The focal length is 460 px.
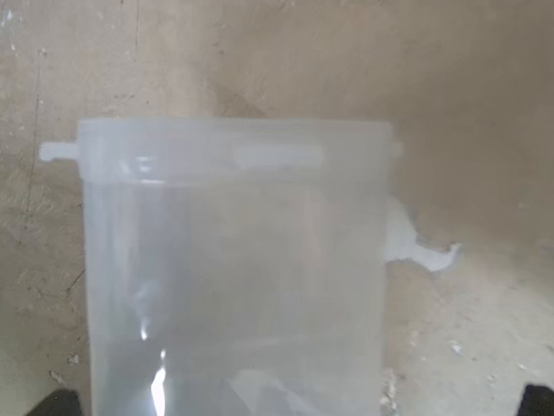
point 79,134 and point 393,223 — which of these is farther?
point 79,134

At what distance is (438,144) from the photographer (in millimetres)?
142

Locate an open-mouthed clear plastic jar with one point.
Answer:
(233, 276)

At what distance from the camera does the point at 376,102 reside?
148 mm

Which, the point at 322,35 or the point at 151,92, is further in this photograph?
the point at 151,92

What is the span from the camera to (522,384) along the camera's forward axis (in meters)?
0.140

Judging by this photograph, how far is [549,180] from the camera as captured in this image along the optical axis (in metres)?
0.131

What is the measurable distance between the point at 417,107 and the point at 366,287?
0.058 metres

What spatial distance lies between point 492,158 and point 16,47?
20.4 centimetres

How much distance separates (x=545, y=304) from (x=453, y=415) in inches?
1.70

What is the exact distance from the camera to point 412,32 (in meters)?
0.142

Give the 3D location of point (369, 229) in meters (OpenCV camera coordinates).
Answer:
(0.031, 0.006, 0.153)

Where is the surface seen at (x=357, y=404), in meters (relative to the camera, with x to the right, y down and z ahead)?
(0.027, 0.060, 0.160)

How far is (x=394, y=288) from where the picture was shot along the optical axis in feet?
0.498

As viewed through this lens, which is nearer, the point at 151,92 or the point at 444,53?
the point at 444,53

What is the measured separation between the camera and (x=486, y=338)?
0.142 meters

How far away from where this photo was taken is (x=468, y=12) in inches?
5.30

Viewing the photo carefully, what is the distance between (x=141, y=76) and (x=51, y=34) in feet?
0.170
